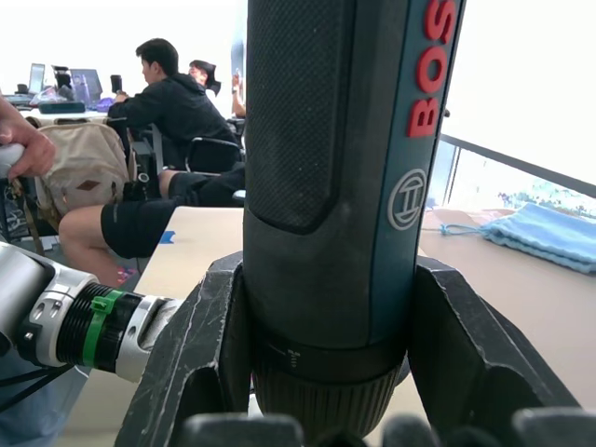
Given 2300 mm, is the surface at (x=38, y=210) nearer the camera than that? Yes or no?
Yes.
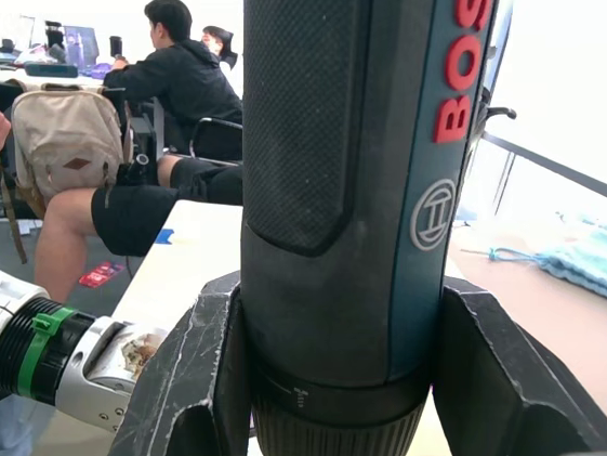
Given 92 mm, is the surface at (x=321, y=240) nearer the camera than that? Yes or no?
Yes.
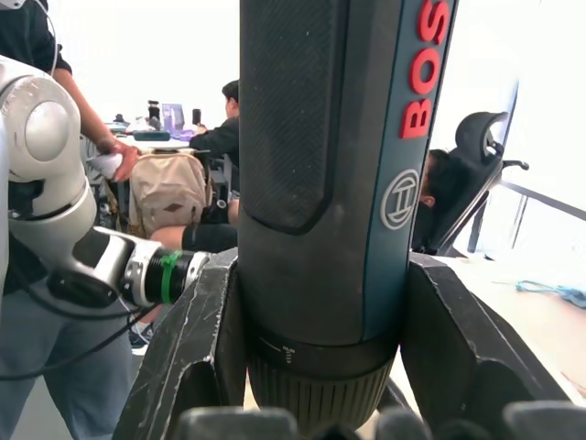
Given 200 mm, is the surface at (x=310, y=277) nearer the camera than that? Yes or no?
Yes.
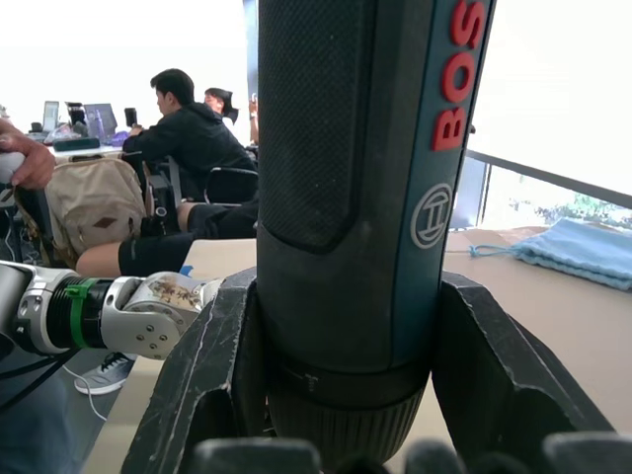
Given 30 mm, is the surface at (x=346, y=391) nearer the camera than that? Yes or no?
No.
